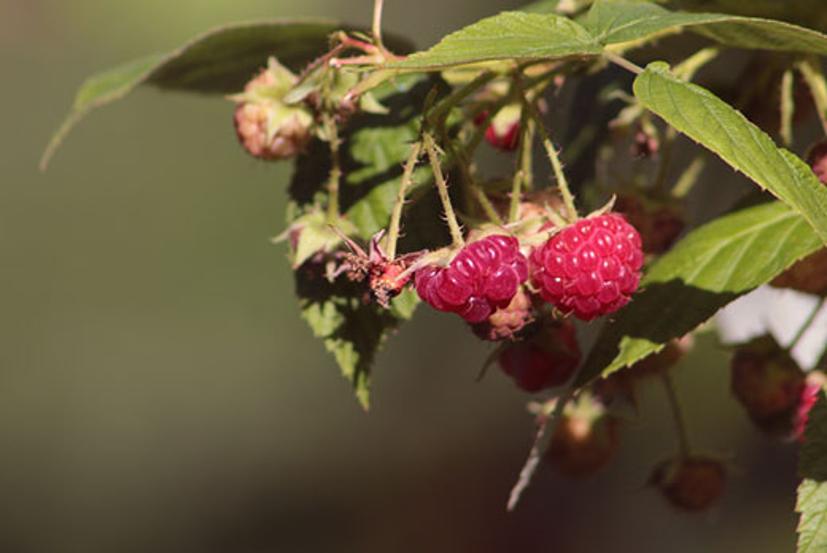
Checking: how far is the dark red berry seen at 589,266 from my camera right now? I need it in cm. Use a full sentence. The distance from the camera to the dark red berry seen at 589,266 is 22.2 cm.
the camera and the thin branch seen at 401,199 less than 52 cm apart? yes
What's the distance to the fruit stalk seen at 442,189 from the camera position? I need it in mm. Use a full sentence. The depth of the fruit stalk seen at 442,189 is 226 mm.
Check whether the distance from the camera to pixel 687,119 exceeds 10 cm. yes
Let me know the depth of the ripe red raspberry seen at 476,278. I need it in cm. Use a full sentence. The ripe red raspberry seen at 476,278 is at a depth of 22.1 cm.
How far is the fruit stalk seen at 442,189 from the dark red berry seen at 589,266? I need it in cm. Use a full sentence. In the real scene, the fruit stalk seen at 442,189 and the dark red berry seen at 589,266 are separated by 2.5 cm, point to point.
